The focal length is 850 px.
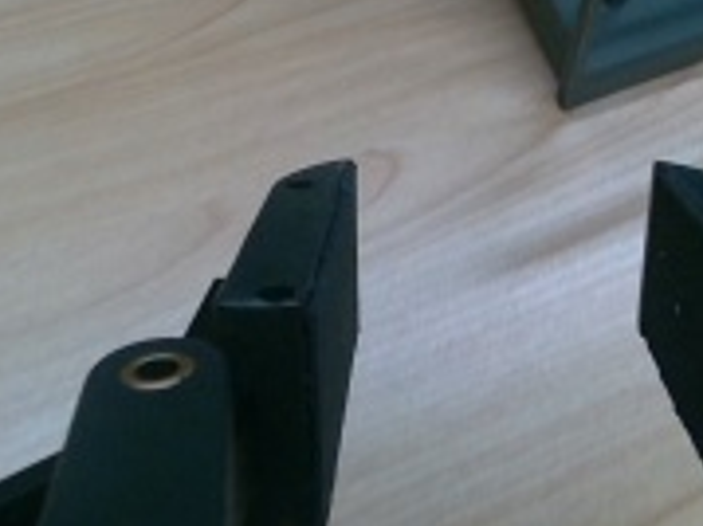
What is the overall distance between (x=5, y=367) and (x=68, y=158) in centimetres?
5.1

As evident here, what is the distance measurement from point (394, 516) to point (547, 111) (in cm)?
10.3

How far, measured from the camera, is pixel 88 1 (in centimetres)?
22.4

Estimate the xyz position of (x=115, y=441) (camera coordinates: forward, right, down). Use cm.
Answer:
(6.5, -1.7, 1.3)

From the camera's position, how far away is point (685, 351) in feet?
0.293

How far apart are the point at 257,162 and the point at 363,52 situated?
0.042m

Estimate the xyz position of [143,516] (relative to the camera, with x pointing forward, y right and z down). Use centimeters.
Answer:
(5.8, -1.3, 1.6)

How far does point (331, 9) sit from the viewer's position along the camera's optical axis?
0.222m

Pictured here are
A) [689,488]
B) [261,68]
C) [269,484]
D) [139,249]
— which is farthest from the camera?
[261,68]

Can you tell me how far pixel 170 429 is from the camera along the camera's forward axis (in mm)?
66

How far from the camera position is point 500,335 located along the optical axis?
18.2cm

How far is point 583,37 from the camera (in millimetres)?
189

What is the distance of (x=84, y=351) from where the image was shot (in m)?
0.181

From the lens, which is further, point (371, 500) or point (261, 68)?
point (261, 68)

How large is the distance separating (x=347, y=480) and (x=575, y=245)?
72 mm

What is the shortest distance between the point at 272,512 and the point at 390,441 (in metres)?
0.092

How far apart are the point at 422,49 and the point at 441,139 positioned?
0.094 feet

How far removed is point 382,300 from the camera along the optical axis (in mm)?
185

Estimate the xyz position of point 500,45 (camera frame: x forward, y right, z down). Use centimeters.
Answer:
(21.7, 3.9, -5.7)

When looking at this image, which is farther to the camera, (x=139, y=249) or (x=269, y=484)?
(x=139, y=249)

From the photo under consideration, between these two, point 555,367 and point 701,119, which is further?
point 701,119

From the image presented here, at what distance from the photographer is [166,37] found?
0.717 ft

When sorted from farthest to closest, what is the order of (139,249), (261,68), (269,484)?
(261,68) > (139,249) > (269,484)
